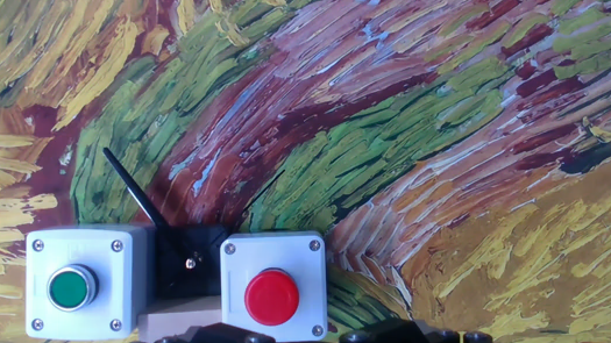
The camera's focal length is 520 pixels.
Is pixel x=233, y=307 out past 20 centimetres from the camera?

yes

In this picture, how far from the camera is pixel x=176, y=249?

40.5 centimetres

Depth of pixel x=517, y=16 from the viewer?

42.8 centimetres

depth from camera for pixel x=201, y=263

40.5 centimetres

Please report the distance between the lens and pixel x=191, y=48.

42.7 centimetres

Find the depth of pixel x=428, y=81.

42.7 centimetres

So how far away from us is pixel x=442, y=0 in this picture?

42.8 centimetres

